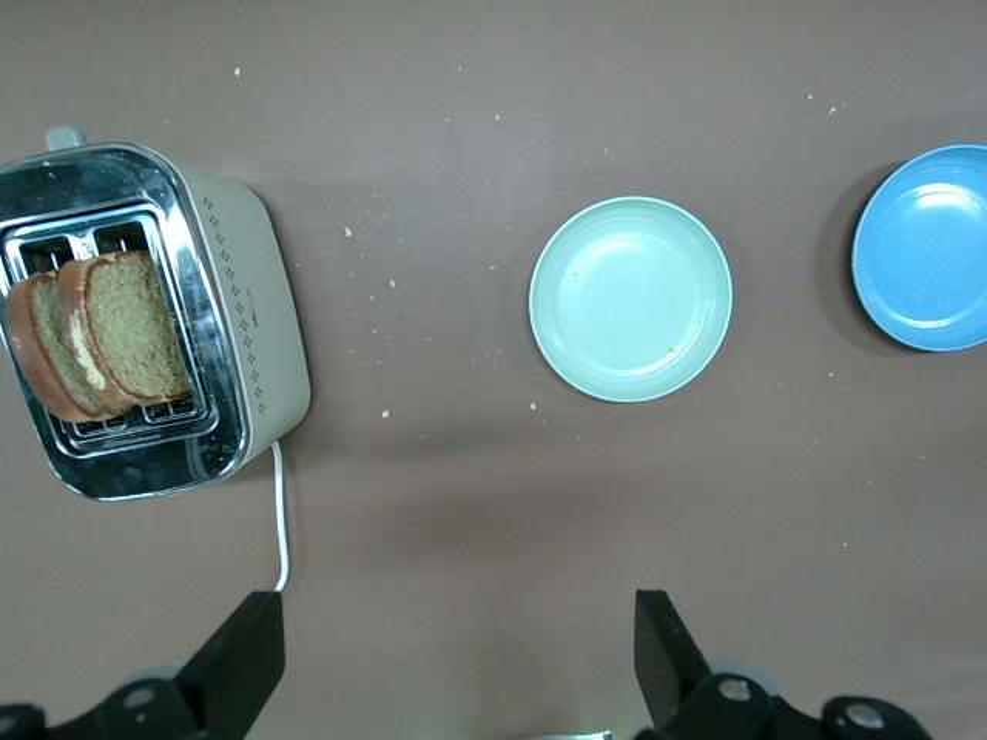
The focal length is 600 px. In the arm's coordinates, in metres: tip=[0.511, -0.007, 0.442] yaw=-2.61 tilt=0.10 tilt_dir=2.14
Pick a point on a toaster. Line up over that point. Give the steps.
Toaster: at (80, 201)
Going straight down, the gripper lands at: (486, 355)
Offset right in the picture ~ -0.267 m
Offset up in the picture ~ 0.140 m
Picture right, in the arm's axes = (cos(yaw), sin(yaw)) = (cos(-2.61), sin(-2.61)) = (-0.862, -0.507)
Picture up, in the arm's axes = (-sin(yaw), cos(yaw)) = (0.507, -0.862)
Move = offset right * picture right + offset up * picture up = -0.267 * (-0.862, -0.507) + 0.140 * (0.507, -0.862) = (0.301, 0.015) m
Goal = tip + move = (0.511, -0.007) + (0.301, 0.015) = (0.812, 0.008) m
Length of the move = sqrt(0.301**2 + 0.015**2) = 0.301 m
Already lined up (within 0.02 m)? 0.301 >= 0.02, so no
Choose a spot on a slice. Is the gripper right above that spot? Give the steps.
Slice: at (114, 309)
Going straight down, the gripper lands at: (486, 355)
Offset right in the picture ~ -0.241 m
Offset up in the picture ~ 0.068 m
Picture right, in the arm's axes = (cos(yaw), sin(yaw)) = (cos(-2.61), sin(-2.61)) = (-0.862, -0.507)
Picture up, in the arm's axes = (-sin(yaw), cos(yaw)) = (0.507, -0.862)
Move = offset right * picture right + offset up * picture up = -0.241 * (-0.862, -0.507) + 0.068 * (0.507, -0.862) = (0.242, 0.064) m
Goal = tip + move = (0.511, -0.007) + (0.242, 0.064) = (0.753, 0.057) m
Length of the move = sqrt(0.242**2 + 0.064**2) = 0.250 m
Lined up (within 0.02 m)? 0.250 >= 0.02, so no
